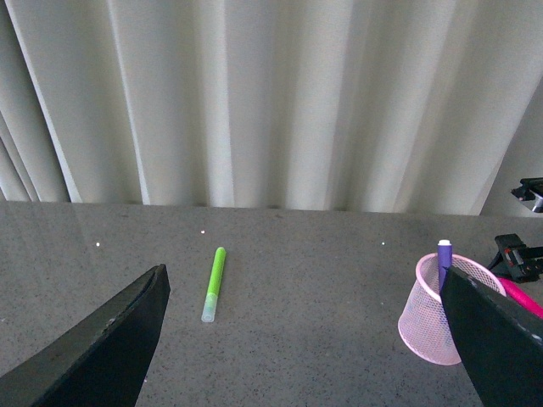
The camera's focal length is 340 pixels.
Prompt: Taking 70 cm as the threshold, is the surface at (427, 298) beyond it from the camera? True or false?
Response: False

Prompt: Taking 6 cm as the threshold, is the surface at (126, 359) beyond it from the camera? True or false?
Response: True

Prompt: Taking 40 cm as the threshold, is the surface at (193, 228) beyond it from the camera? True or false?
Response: True

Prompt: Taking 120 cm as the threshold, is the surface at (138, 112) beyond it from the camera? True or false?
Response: False

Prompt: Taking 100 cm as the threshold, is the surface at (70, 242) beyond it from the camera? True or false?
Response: False

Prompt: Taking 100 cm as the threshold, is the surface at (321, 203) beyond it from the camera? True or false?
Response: False

